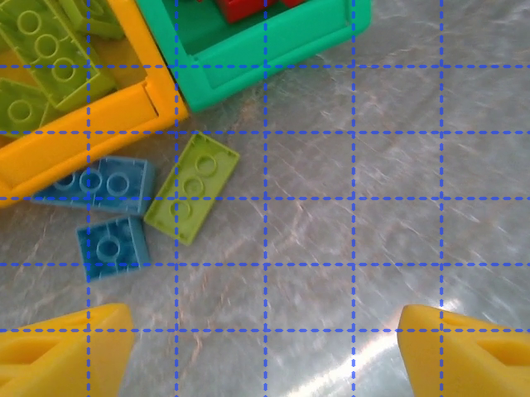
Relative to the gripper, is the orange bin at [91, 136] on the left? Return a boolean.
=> true
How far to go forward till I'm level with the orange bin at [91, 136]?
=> about 10.1 centimeters
